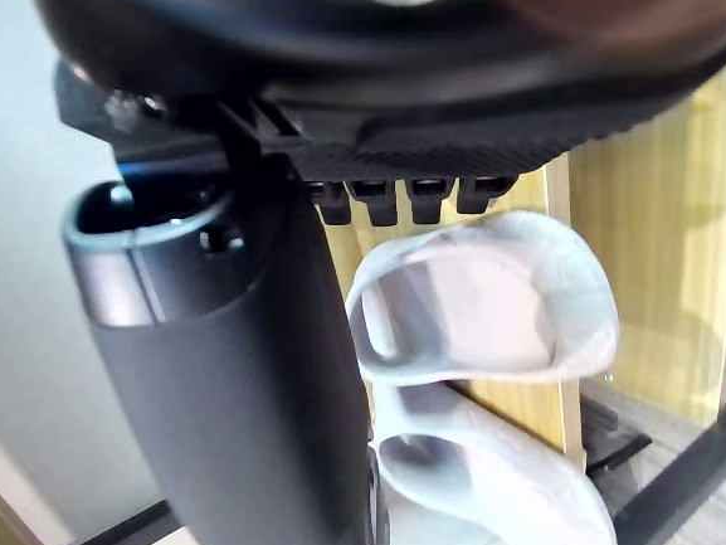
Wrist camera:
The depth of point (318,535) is 7.0 cm.
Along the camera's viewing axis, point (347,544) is 7.5 cm out.
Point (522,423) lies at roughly 21.5 cm from the camera.
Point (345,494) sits 7.1 cm from the camera.
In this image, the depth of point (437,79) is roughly 4.5 cm.
